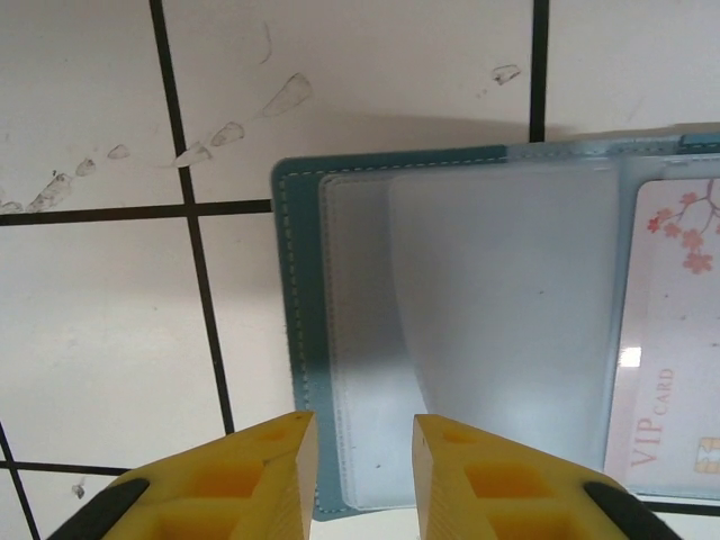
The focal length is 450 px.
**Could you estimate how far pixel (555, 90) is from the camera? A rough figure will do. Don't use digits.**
eleven centimetres

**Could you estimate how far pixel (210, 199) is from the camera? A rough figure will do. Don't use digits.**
thirteen centimetres

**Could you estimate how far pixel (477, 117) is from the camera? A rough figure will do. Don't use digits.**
eleven centimetres

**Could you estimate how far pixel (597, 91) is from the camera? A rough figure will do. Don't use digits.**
eleven centimetres

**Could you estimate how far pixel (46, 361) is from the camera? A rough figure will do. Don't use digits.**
sixteen centimetres

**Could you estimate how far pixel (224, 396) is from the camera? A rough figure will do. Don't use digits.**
fifteen centimetres

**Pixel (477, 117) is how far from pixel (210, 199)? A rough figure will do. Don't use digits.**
eight centimetres

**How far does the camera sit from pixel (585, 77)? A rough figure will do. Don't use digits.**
eleven centimetres

